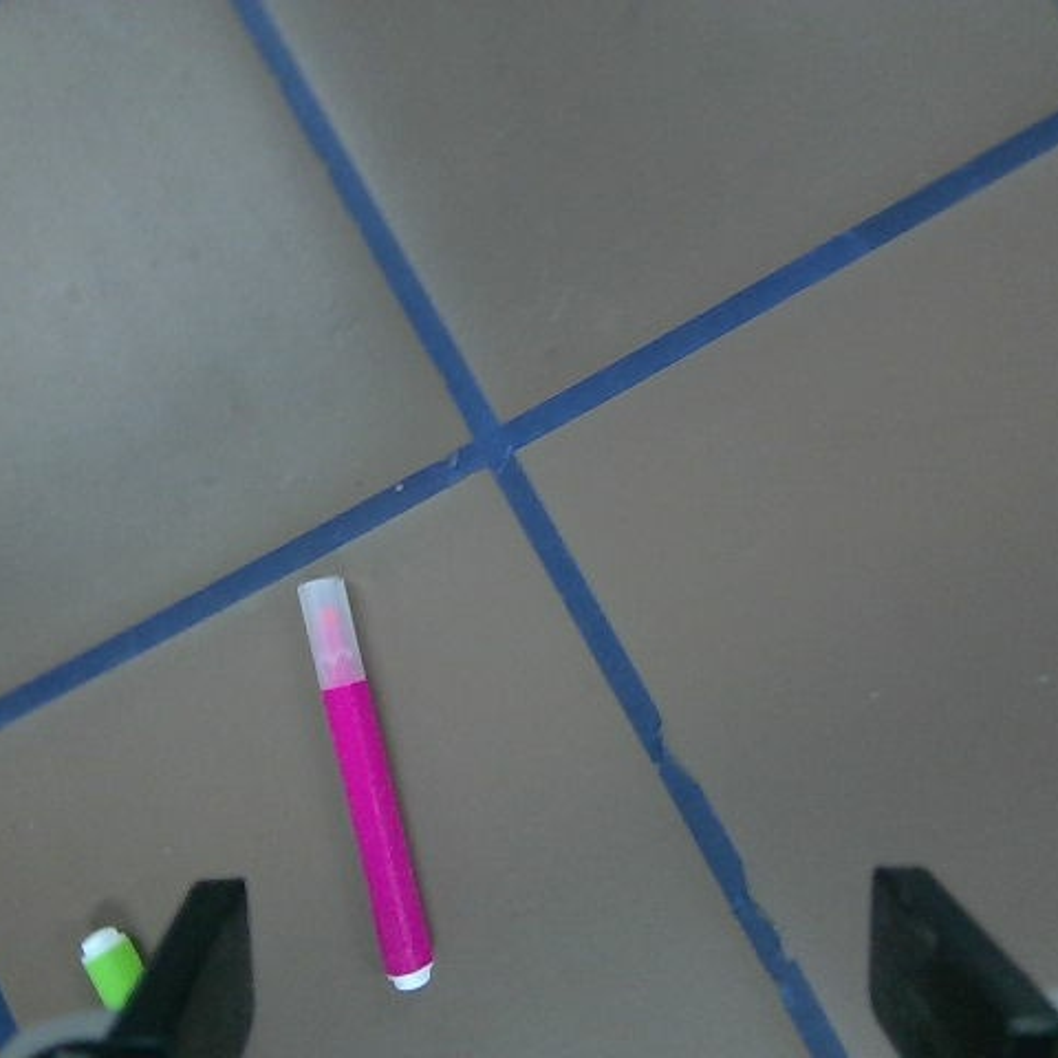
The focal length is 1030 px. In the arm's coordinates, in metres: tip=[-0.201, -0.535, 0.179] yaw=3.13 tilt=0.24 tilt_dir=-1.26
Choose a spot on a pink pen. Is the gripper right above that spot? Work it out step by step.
Pink pen: at (373, 805)
Where the gripper would land: (562, 770)
Error right in the picture ~ -0.060 m
Error up in the picture ~ -0.009 m
Picture right, in the arm's axes = (cos(yaw), sin(yaw)) = (cos(3.13), sin(3.13)) = (-1.000, 0.012)
Picture up, in the arm's axes = (-sin(yaw), cos(yaw)) = (-0.012, -1.000)
Move = error right * picture right + error up * picture up = -0.060 * (-1.000, 0.012) + (-0.009) * (-0.012, -1.000) = (0.060, 0.008) m
New position = tip + move = (-0.201, -0.535) + (0.060, 0.008) = (-0.141, -0.527) m
Distance to move = sqrt(0.060**2 + 0.008**2) = 0.061 m
Lined up (within 0.02 m)? 0.061 >= 0.02, so no
